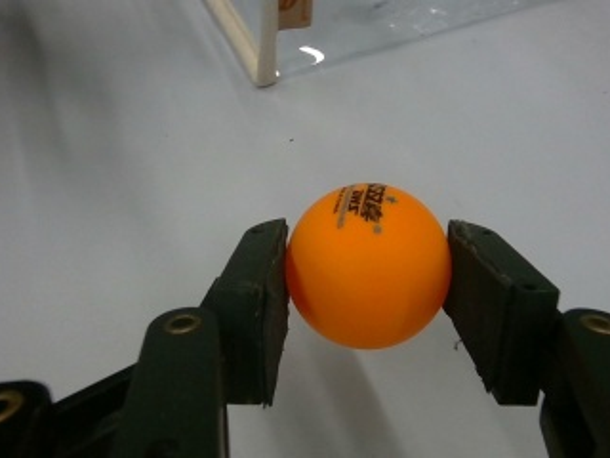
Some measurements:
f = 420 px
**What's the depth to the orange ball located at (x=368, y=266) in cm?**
7 centimetres

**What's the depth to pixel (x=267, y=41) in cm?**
19 centimetres

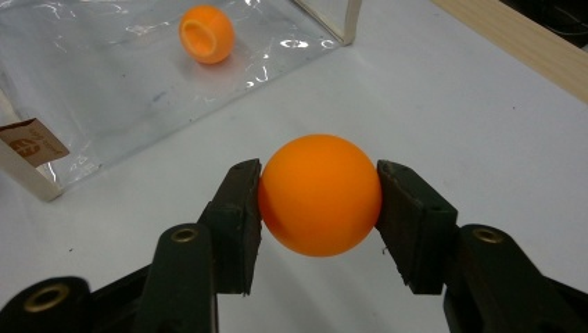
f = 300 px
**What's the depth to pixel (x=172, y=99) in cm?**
22 centimetres

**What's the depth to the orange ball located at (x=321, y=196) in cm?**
8 centimetres

